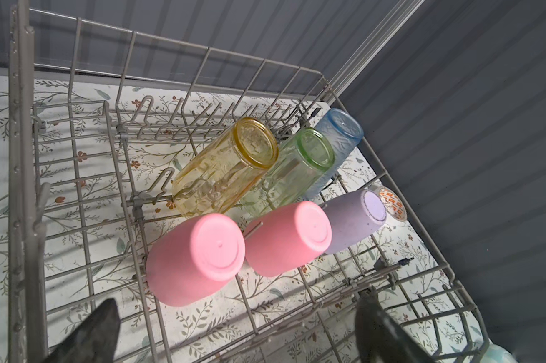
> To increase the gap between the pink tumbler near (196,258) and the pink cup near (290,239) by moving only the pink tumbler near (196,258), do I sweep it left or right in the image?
left
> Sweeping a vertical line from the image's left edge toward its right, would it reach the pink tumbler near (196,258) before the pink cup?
yes
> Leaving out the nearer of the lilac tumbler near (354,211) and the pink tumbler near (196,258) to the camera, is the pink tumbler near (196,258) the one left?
no
